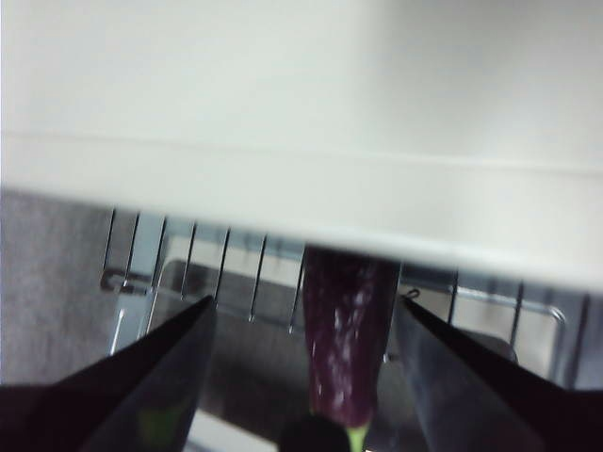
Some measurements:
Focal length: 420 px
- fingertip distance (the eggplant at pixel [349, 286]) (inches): 1
